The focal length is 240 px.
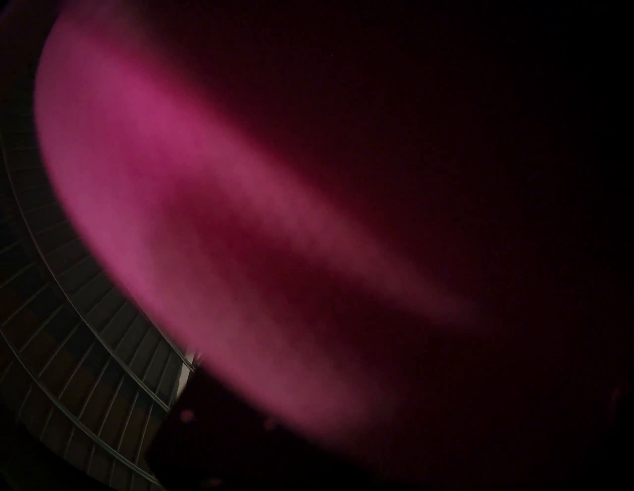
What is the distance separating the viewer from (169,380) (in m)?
0.234

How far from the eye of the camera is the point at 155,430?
17.6 cm

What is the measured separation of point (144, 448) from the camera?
0.497 feet

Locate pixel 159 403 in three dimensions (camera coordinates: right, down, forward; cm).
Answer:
(-15.0, 15.3, 19.8)

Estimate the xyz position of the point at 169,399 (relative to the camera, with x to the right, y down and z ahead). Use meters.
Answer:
(-0.149, 0.160, 0.216)

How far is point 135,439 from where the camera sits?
0.492 feet

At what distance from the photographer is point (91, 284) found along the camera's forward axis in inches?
7.40

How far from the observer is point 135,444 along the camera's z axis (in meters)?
0.146

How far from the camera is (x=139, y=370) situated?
199 mm

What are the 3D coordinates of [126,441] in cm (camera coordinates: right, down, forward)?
(-14.6, 15.3, 14.0)

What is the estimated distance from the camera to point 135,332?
219 millimetres

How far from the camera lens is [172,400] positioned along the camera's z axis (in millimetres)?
221
